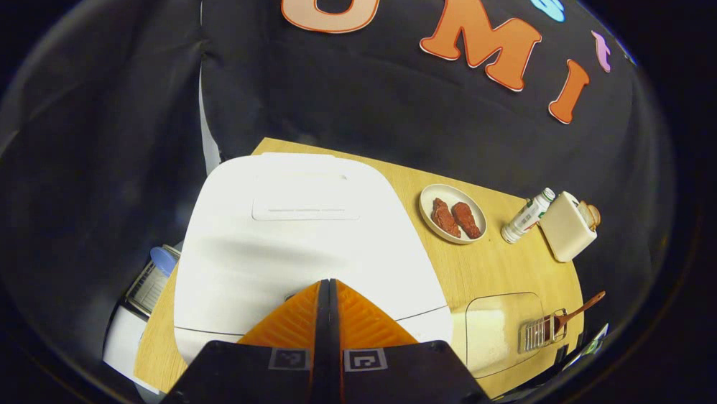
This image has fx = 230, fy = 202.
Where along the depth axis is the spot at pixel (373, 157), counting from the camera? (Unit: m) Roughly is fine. 0.76
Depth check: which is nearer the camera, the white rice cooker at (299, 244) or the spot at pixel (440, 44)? white rice cooker at (299, 244)
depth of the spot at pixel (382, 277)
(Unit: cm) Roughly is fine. 19
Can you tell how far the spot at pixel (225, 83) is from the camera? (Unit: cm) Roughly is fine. 58
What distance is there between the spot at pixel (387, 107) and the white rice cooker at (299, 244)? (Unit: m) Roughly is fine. 0.56
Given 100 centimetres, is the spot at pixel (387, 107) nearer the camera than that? yes
